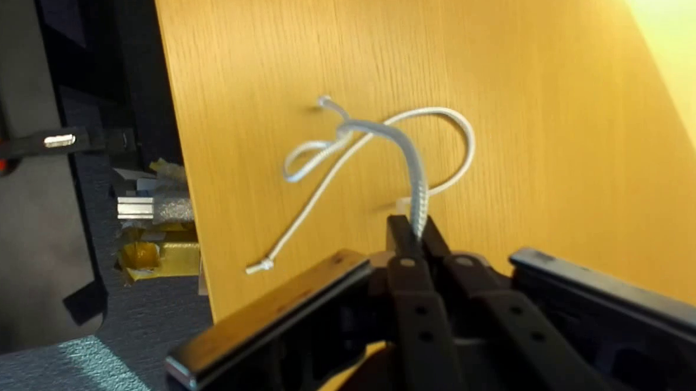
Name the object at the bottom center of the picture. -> It is a black robotic gripper.
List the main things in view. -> White cord, wooden tabletop, black gripper, dark floor, yellow item
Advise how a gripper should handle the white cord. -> Pinch the cord firmly between the fingertips and move it slowly so it doesn't slip or snag.
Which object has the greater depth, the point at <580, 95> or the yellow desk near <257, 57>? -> point at <580, 95>
